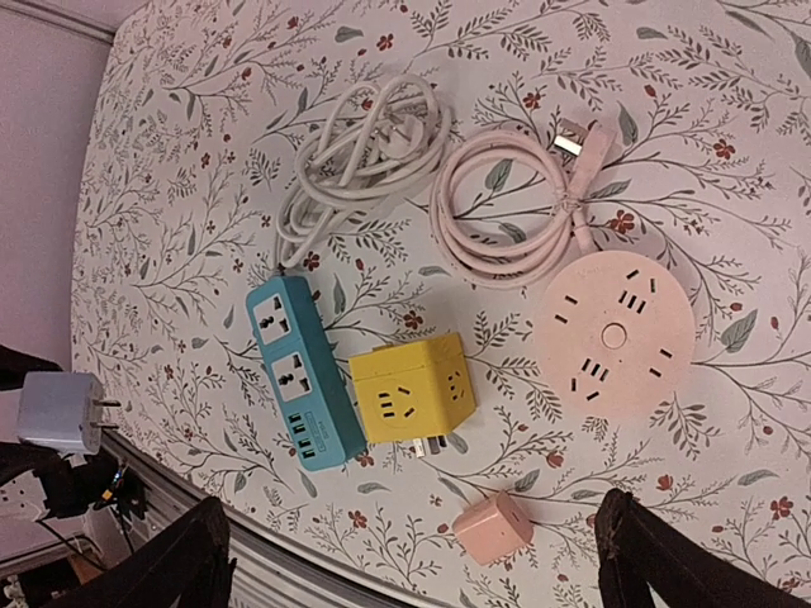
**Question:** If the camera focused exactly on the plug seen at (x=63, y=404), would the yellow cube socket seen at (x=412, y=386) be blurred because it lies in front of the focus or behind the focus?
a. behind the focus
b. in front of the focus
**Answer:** a

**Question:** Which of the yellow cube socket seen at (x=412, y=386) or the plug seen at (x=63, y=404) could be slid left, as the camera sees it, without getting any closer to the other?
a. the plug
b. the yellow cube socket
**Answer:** a

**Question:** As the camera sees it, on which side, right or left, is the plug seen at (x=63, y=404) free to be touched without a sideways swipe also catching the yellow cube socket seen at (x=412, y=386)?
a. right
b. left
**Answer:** b

